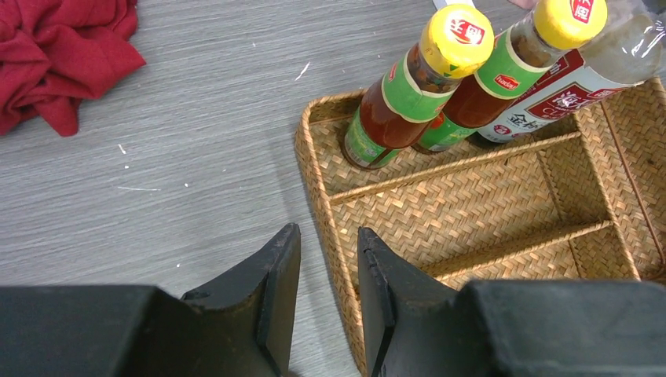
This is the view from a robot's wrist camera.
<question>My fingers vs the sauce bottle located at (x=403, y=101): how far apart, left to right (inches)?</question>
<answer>It's 1.7 inches right.</answer>
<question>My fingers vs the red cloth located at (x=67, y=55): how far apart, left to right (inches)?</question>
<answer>It's 8.4 inches left.</answer>
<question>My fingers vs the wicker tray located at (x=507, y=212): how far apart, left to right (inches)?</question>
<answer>It's 7.3 inches right.</answer>
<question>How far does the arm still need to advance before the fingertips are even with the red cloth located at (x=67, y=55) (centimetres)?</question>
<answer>Estimated 17.8 centimetres.</answer>
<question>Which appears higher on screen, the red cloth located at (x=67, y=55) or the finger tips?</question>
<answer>In the image, the red cloth located at (x=67, y=55) appears higher than the finger tips.</answer>
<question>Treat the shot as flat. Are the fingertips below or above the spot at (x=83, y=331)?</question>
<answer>In the shot, the fingertips are above the spot at (x=83, y=331).</answer>
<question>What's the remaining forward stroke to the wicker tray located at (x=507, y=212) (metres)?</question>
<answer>0.126 metres or so.</answer>
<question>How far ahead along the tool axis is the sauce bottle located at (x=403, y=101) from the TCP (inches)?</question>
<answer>Close to 3.3 inches.</answer>
